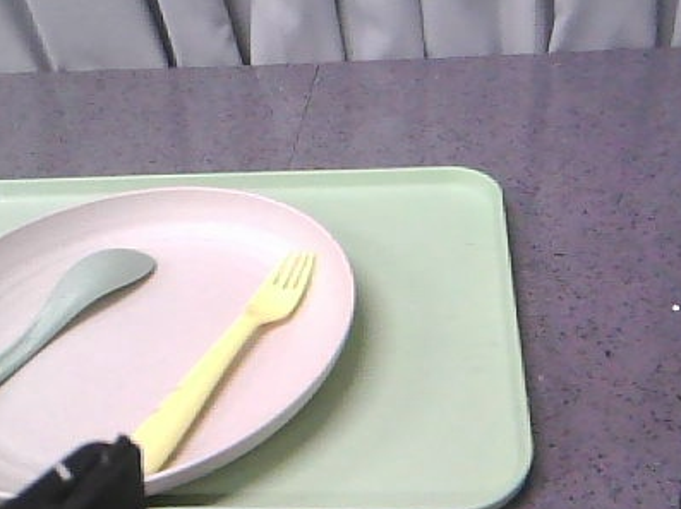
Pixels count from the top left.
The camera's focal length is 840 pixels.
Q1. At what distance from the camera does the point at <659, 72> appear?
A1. approximately 64.5 cm

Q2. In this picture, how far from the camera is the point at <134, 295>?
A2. approximately 47.0 cm

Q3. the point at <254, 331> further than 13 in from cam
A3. yes

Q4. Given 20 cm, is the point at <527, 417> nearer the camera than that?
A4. no

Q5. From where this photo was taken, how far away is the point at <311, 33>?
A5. approximately 71.2 cm

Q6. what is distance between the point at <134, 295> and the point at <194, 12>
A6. approximately 33.5 cm

